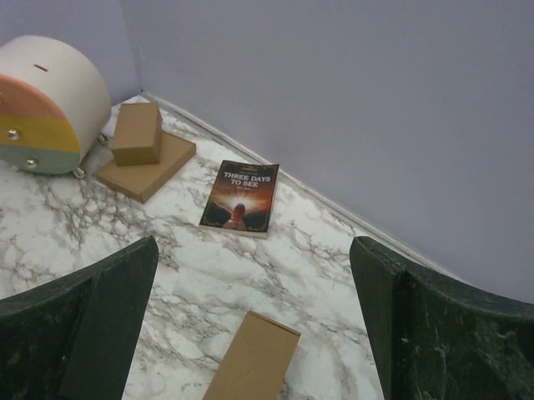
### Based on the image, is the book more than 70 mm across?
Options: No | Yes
Yes

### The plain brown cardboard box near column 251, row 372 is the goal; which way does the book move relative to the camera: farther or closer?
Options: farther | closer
closer

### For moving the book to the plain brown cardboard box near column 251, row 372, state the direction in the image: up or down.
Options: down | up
down

